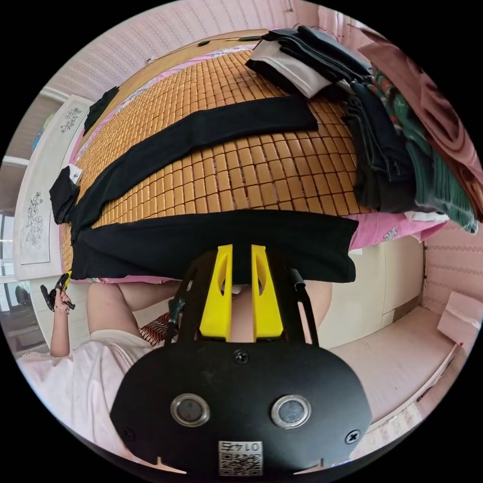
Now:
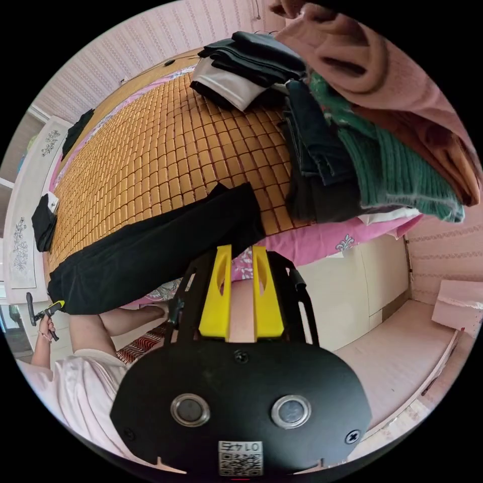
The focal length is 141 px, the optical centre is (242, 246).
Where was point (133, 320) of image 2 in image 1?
[157, 293]
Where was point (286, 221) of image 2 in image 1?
[353, 205]
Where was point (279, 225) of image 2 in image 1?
[348, 208]
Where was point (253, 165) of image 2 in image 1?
[321, 150]
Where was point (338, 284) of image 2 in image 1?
[361, 279]
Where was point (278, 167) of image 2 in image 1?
[346, 157]
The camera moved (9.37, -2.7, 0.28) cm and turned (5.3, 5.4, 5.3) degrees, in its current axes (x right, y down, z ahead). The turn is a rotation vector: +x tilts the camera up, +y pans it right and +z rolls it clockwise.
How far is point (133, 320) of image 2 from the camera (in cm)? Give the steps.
Match in image 1: (157, 293)
Lens distortion: too large to triangulate
Estimated depth ~ 51.8 cm
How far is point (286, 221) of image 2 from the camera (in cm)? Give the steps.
Match in image 1: (353, 205)
Lens distortion: too large to triangulate
Estimated depth ~ 20.6 cm
